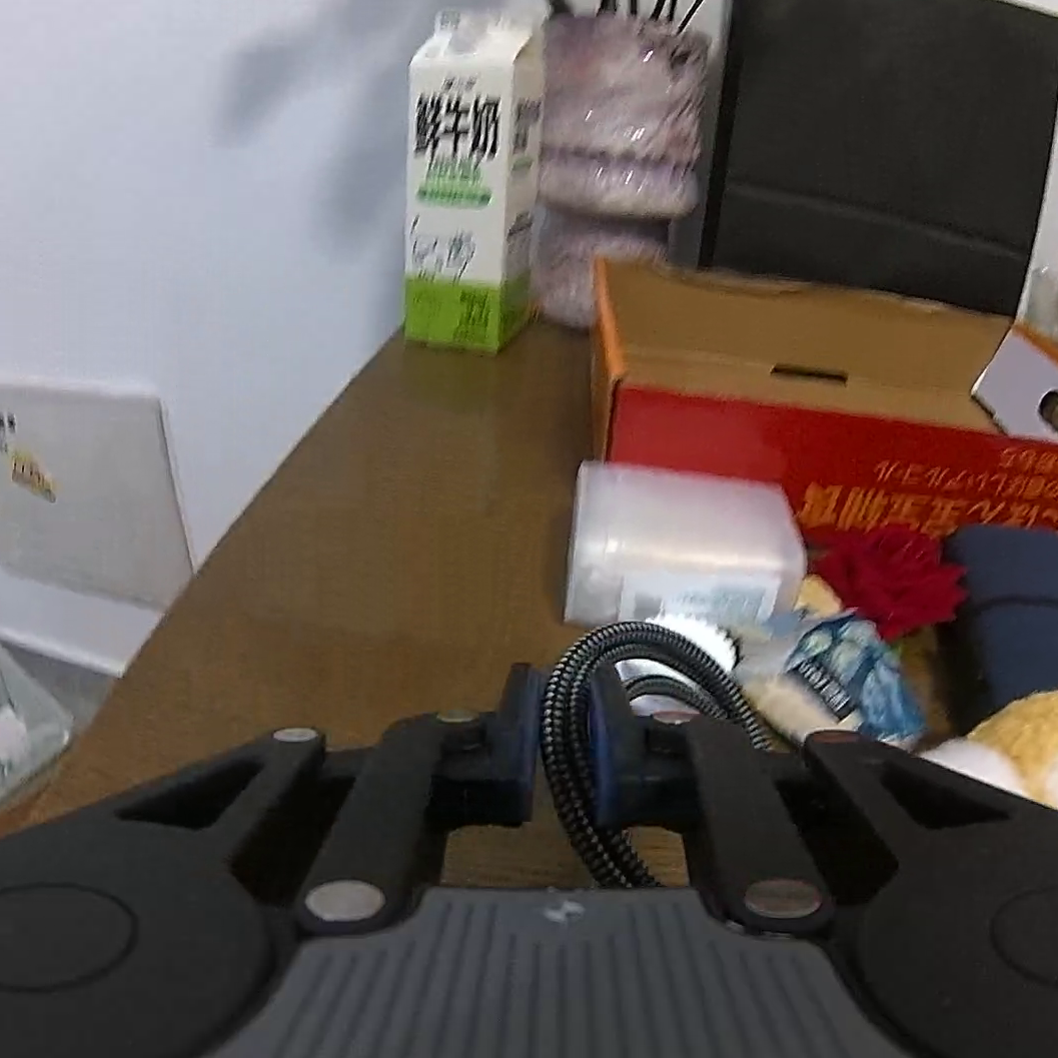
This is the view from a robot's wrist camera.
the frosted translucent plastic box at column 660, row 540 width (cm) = 8.4
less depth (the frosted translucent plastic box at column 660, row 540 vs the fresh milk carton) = frosted translucent plastic box
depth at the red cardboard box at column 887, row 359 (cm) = 51.5
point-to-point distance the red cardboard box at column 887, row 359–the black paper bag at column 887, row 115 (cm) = 18.6
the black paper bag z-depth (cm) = 46.3
